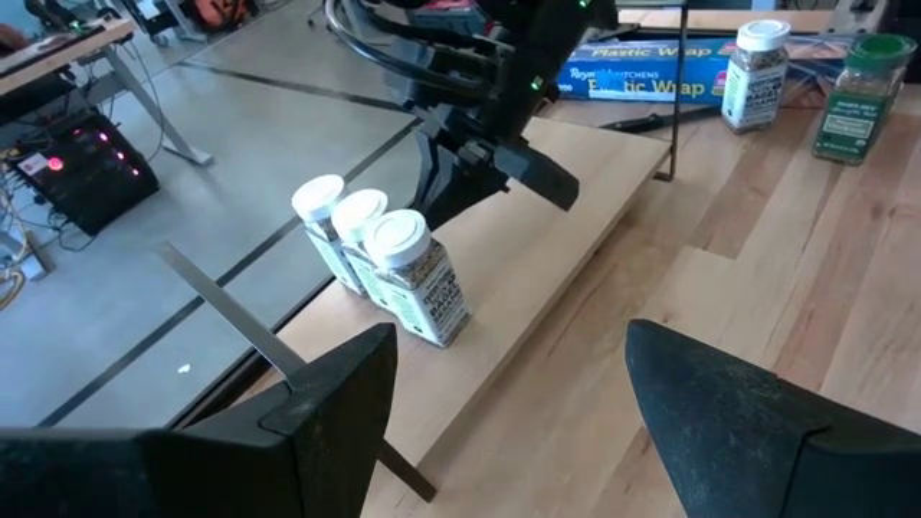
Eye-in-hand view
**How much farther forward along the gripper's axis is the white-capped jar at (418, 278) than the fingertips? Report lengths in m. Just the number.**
0.189

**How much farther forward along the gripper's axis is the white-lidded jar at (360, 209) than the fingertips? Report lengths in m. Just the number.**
0.235

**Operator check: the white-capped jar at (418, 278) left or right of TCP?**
left

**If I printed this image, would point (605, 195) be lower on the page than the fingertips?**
no

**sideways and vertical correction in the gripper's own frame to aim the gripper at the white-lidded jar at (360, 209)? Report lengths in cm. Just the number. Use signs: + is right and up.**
[-8.6, -2.4]

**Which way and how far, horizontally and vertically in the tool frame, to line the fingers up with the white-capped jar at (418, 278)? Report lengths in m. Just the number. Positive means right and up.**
[-0.041, -0.059]

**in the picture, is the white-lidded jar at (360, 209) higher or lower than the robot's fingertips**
higher

